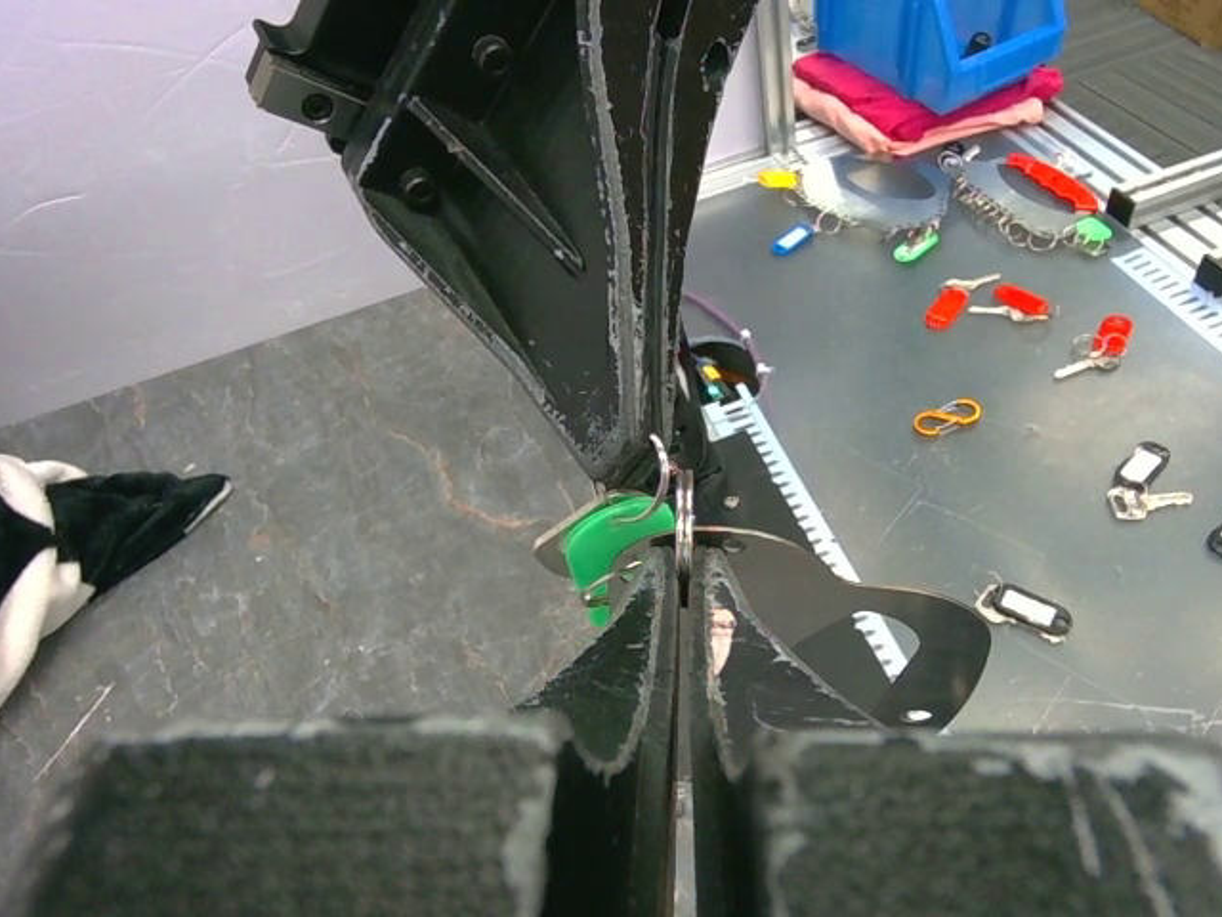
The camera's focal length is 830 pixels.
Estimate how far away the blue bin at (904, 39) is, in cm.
85.7
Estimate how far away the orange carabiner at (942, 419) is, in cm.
63.1
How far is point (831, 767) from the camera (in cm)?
3.2
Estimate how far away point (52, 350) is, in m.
0.783
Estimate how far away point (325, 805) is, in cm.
3.1
